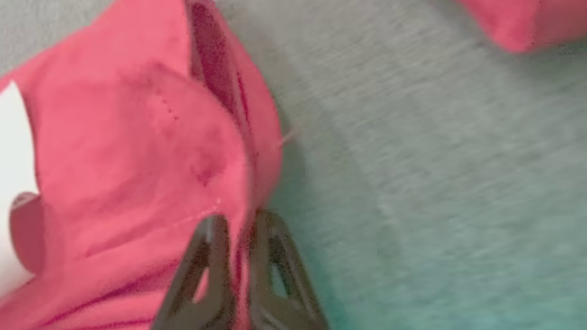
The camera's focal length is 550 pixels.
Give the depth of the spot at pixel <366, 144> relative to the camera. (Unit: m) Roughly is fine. Around 0.12 meters
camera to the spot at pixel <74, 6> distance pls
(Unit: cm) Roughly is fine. Around 18 centimeters
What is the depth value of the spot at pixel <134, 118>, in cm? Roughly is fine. Around 12 centimeters
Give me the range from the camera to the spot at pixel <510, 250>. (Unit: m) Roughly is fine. Around 0.10 meters
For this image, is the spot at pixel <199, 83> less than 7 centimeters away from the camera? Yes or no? No
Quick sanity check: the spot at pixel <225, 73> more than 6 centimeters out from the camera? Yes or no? Yes
